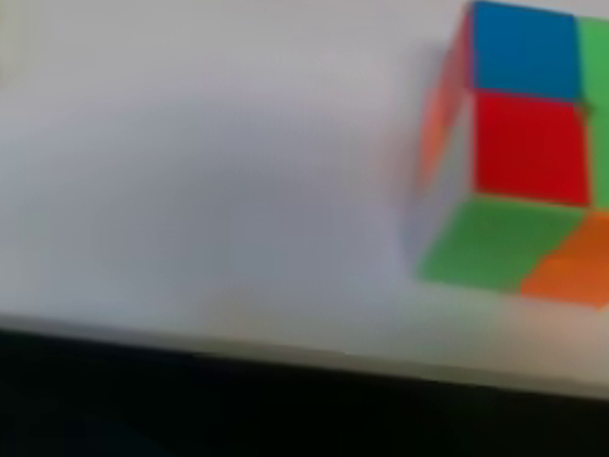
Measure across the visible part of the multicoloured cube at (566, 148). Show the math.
True size ~ 6.7 cm
Edge pixels: (545, 296), (586, 20)
Size in pixels = sqrt((586 - 545)**2 + (296 - 20)**2) = 279 px
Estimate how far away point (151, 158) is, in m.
0.205
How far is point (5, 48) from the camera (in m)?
0.214
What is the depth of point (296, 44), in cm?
22.9
